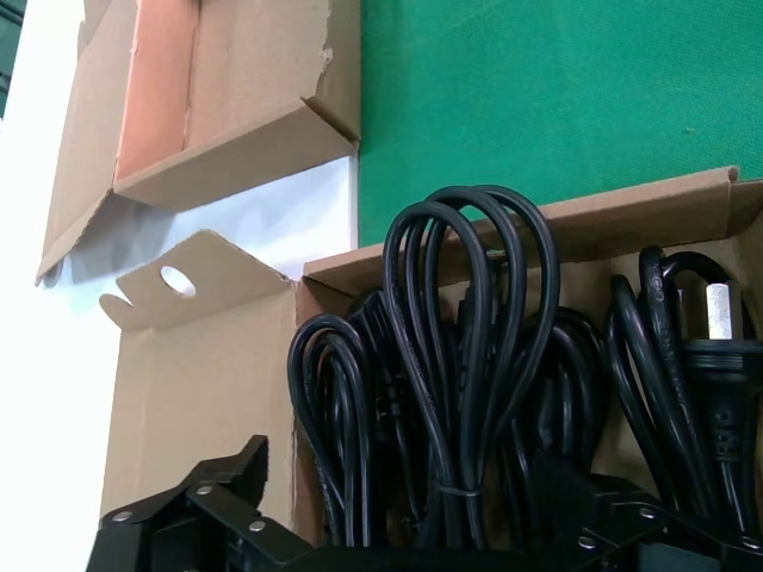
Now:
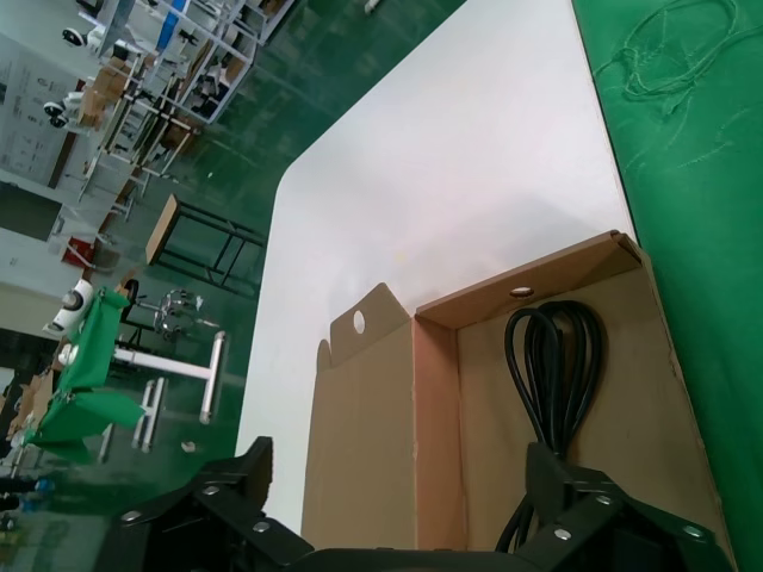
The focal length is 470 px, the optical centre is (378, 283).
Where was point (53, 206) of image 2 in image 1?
out of view
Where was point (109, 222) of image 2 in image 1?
out of view
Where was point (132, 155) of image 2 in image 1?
out of view
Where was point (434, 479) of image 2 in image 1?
[148, 83]
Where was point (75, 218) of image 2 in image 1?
out of view
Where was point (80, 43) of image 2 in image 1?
out of view
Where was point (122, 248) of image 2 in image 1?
out of view
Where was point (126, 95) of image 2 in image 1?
out of view
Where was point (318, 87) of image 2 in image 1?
out of view
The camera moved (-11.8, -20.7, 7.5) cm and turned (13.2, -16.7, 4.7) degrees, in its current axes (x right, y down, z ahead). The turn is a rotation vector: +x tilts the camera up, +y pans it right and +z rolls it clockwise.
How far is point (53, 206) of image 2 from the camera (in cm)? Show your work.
Same point in image 1: out of view, so can't triangulate
Depth ≈ 509.2 cm
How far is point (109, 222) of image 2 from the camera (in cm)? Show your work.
Same point in image 1: out of view, so can't triangulate
Depth ≈ 535.3 cm
